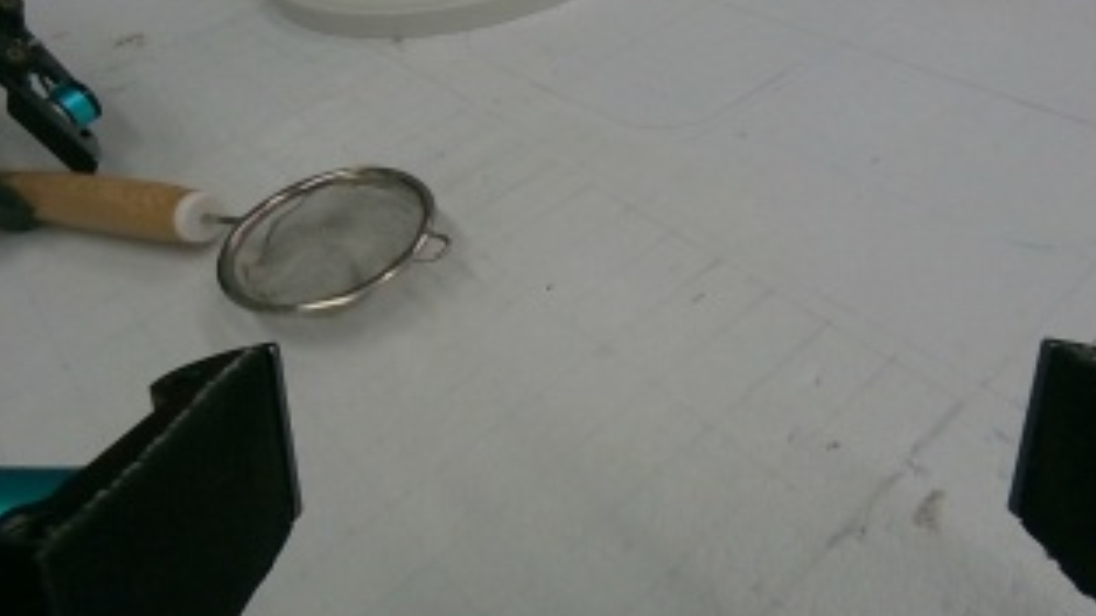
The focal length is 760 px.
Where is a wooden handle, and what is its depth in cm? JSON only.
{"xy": [120, 208], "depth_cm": 26.5}
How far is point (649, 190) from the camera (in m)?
0.25
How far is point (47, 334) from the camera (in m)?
0.24
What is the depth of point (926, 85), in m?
0.28
